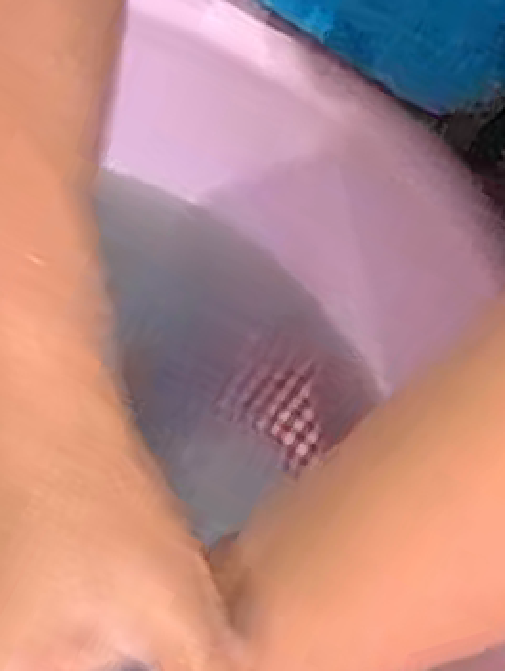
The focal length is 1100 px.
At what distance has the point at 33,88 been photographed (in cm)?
29.8

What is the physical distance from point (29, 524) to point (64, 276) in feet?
0.222

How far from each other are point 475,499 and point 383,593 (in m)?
0.036

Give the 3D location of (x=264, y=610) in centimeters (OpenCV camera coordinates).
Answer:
(0.3, 7.6, 29.9)

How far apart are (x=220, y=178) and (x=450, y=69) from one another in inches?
5.98

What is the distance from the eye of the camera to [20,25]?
0.297 m

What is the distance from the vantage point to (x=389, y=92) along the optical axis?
0.471 m

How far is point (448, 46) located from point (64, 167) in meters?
0.183

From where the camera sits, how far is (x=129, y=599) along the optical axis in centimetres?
26.5

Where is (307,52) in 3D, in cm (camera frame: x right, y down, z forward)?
(2.3, -12.0, 48.2)

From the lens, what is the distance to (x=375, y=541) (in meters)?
0.294

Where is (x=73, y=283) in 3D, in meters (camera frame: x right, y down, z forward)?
(-0.048, -0.014, 0.295)

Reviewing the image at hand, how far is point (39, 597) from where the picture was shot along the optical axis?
0.264m

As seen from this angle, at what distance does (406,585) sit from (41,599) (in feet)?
0.317

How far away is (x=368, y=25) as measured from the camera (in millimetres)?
441

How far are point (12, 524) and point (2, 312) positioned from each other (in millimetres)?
58

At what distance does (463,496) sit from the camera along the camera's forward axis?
0.286m

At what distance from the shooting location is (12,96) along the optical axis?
0.296 metres
